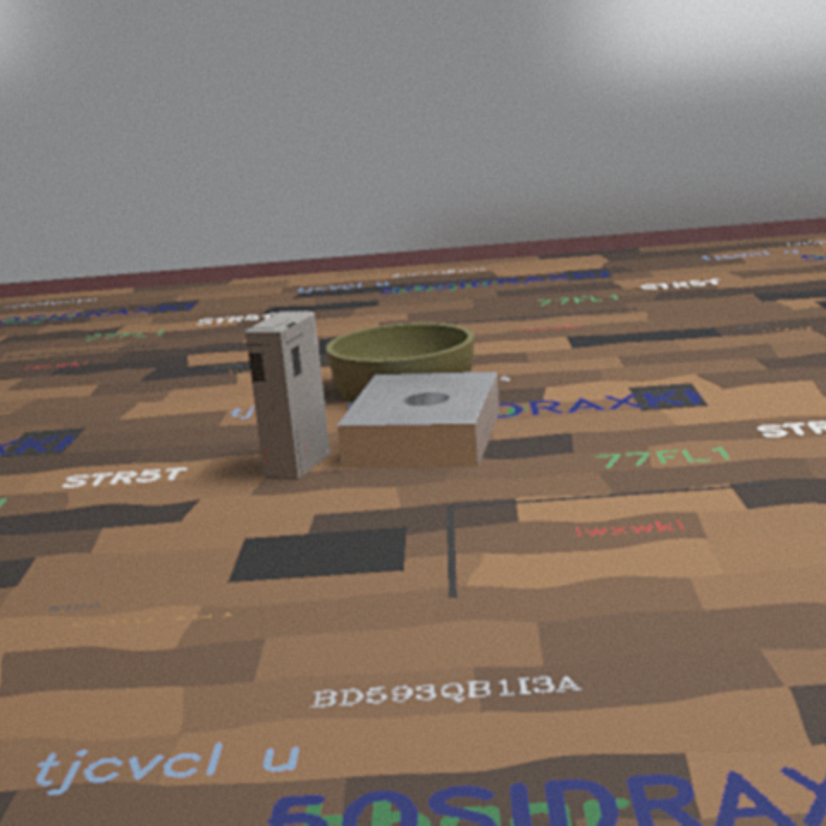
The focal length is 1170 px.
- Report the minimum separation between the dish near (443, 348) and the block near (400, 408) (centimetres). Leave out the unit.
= 0.8
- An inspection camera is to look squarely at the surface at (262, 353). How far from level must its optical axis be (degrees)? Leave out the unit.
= 0
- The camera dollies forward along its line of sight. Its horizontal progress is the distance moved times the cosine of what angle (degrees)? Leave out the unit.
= 18
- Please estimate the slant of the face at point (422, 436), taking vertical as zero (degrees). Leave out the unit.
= 0
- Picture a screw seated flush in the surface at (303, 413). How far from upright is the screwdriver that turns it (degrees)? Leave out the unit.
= 90
